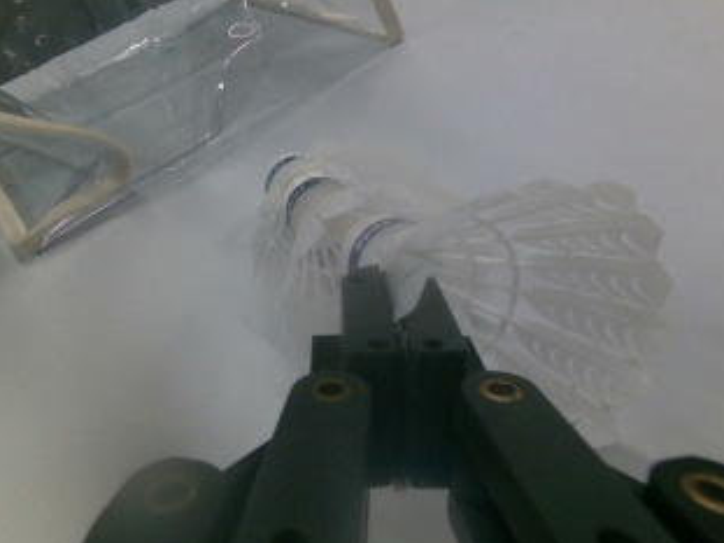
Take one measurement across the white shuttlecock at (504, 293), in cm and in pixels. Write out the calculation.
Physical size ≈ 13.4 cm
Edge pixels: (257, 271), (660, 307)
Size in the image = √((660 - 257)² + (307 - 271)²) = 405 px
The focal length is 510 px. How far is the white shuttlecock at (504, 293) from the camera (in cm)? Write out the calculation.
Distance from the camera = focal length · physical size / size in the image = 510 · 13.4 / 405 = 16.9 cm
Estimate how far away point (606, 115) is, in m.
0.22
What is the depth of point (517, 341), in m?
0.13
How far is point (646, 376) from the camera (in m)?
0.12
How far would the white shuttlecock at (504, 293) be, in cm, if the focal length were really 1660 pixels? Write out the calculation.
Distance from the camera = focal length · physical size / size in the image = 1660 · 13.4 / 405 = 54.9 cm
